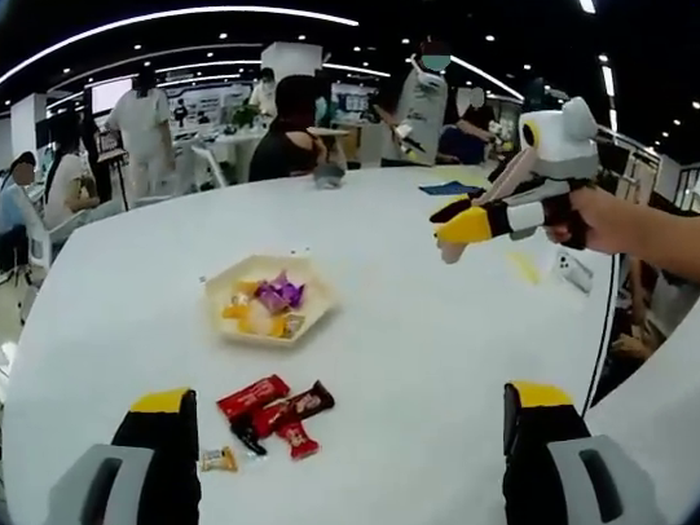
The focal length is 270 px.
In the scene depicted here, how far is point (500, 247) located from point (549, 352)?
0.37 metres

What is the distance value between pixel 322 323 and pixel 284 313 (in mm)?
62

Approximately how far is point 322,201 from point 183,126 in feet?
19.63

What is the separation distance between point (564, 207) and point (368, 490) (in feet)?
1.05

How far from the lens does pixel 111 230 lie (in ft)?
2.02

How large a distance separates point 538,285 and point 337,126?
4468mm

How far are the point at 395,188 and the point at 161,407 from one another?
1049 mm

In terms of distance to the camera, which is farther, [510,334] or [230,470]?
[510,334]

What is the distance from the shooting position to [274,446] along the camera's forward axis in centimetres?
23.3

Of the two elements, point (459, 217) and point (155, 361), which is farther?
point (155, 361)

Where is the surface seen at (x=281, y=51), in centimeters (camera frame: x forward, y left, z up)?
(417.7, 135.5, 424.6)

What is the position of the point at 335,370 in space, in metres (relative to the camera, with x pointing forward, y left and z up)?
(0.331, 0.018, -0.137)

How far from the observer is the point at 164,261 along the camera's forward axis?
50.2 cm

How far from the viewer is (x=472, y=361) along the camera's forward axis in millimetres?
348

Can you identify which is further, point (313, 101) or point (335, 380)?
point (313, 101)

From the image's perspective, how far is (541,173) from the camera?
0.21 metres

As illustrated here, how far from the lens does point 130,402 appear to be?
0.23 meters

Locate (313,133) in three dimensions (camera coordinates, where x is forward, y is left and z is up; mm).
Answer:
(1097, 156, 561)

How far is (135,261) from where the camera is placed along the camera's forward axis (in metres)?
0.49

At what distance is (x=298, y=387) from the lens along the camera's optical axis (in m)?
0.30

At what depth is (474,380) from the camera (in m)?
0.32

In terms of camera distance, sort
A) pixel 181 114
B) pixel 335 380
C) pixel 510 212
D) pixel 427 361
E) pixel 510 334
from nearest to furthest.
pixel 510 212 < pixel 335 380 < pixel 427 361 < pixel 510 334 < pixel 181 114

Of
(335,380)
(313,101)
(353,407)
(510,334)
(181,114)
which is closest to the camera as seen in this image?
(353,407)
